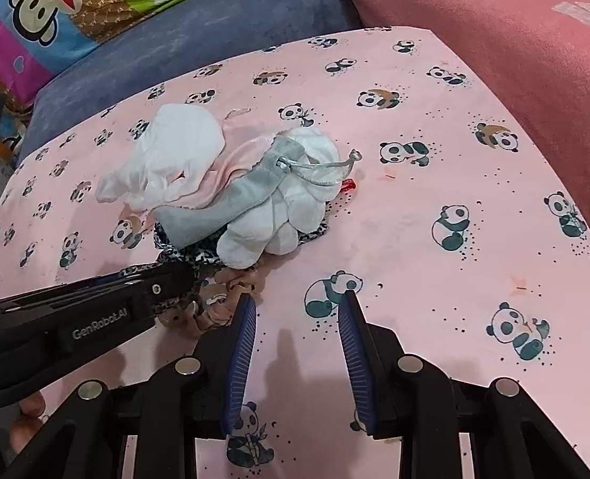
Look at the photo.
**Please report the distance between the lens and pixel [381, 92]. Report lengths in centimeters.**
Estimated at 25.1 centimeters.

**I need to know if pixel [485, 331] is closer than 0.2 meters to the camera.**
Yes

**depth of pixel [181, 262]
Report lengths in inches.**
Around 6.9 inches.

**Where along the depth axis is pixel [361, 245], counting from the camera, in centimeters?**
Close to 18.4 centimeters.

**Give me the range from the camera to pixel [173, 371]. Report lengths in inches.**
Depth: 3.0 inches.

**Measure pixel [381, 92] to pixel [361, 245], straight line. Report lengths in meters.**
Estimated: 0.148 meters.

